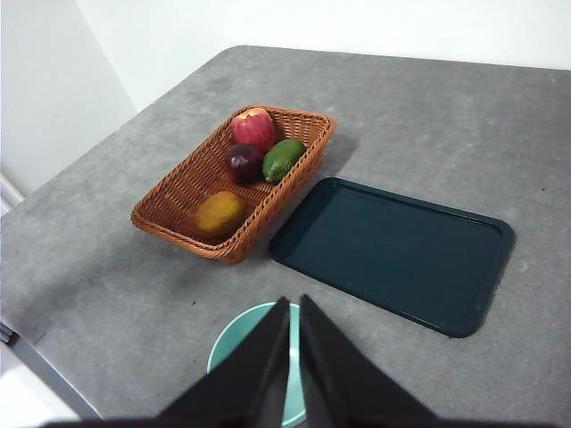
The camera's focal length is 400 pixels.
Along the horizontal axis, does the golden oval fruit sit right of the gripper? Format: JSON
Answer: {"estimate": false}
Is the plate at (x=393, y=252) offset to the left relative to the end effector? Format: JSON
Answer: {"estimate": false}
